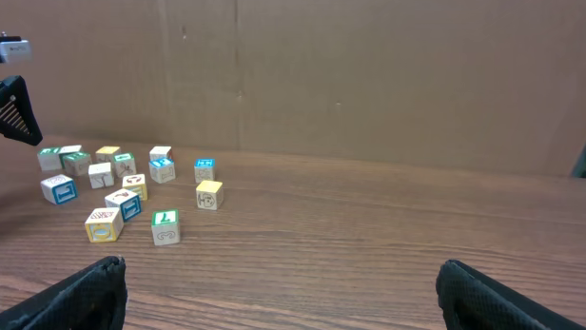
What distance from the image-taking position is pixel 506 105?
1.826 feet

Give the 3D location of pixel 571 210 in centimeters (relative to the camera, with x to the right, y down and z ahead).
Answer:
(44.6, 7.3, 49.4)

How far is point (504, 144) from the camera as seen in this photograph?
58.9 centimetres

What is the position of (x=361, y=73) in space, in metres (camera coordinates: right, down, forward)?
(0.125, -0.166, 0.558)

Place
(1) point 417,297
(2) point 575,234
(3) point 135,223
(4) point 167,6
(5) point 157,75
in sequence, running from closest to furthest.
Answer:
(1) point 417,297 → (3) point 135,223 → (2) point 575,234 → (4) point 167,6 → (5) point 157,75

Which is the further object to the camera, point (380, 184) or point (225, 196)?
point (380, 184)

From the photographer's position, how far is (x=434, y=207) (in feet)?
1.578

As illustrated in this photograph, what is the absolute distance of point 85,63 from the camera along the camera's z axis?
0.605m

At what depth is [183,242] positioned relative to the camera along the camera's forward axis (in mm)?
382

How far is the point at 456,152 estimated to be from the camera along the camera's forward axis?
0.606m

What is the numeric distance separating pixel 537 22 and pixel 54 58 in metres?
0.882

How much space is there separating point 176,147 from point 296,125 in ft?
0.853

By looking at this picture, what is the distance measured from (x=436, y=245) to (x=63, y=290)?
0.414m

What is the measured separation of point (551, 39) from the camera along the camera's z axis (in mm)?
503

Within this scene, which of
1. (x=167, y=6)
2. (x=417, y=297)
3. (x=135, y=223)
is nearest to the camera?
(x=417, y=297)

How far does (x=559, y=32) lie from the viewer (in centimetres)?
49.8

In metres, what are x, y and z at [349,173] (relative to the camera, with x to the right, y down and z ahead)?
(0.105, 0.016, 0.576)

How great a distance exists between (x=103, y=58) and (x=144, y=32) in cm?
10.7

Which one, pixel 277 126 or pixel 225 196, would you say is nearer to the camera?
pixel 225 196

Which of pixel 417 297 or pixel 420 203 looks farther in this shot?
pixel 420 203

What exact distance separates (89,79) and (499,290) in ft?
2.443

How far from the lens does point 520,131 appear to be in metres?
0.575

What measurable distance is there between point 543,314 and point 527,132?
2.126 feet
